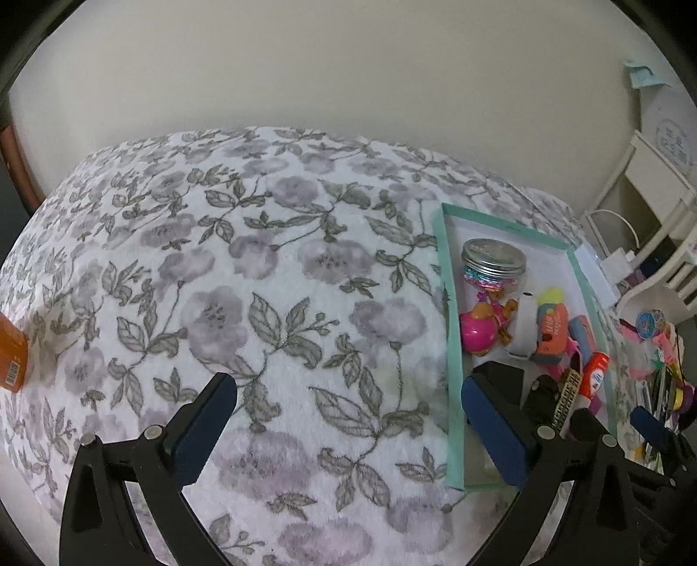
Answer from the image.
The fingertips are 7.8 cm off the tabletop.
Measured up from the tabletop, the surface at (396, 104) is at 6.8 cm.
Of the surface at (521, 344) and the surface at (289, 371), the surface at (289, 371) is lower.
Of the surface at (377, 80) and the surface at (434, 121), the surface at (377, 80) is higher.
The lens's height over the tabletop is 20.8 cm.
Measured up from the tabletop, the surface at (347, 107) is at 4.7 cm.
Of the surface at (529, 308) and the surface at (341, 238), the surface at (529, 308) is higher.
